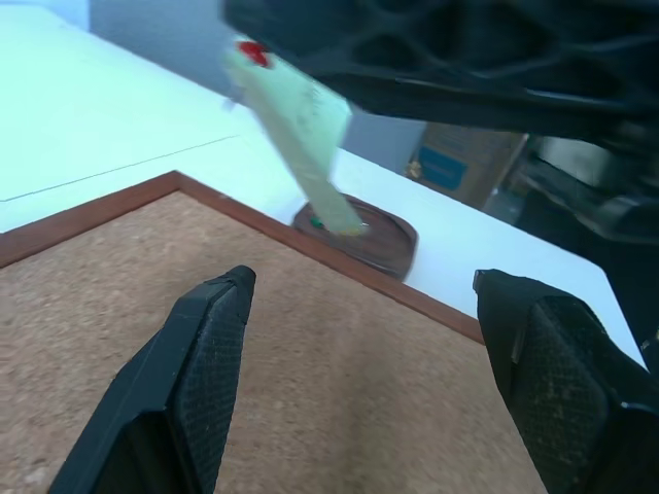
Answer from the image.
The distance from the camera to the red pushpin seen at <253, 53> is 6.6 centimetres.
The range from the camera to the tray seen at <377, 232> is 30.8 centimetres.
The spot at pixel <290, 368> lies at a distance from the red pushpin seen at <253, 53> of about 13.3 centimetres.
